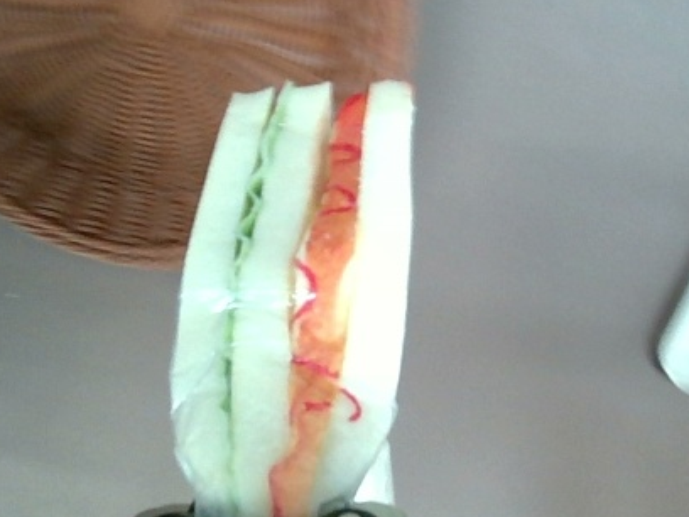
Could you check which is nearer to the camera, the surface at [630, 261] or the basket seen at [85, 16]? the basket seen at [85, 16]
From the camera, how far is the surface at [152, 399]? 0.508 m
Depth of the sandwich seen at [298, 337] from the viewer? 0.120 m
